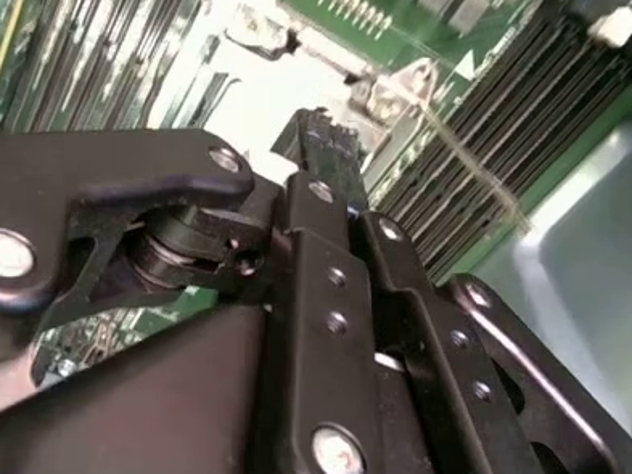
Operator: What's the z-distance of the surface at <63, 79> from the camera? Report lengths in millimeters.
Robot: Roughly 192 mm
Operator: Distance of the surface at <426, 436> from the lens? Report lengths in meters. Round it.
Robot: Roughly 0.09 m
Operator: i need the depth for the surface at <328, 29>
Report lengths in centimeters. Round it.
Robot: Roughly 19 cm
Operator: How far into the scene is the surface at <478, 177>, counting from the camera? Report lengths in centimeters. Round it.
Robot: Roughly 22 cm
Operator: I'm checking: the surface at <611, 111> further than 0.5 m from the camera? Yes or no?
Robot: No
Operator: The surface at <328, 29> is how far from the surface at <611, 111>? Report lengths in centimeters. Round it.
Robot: Roughly 9 cm
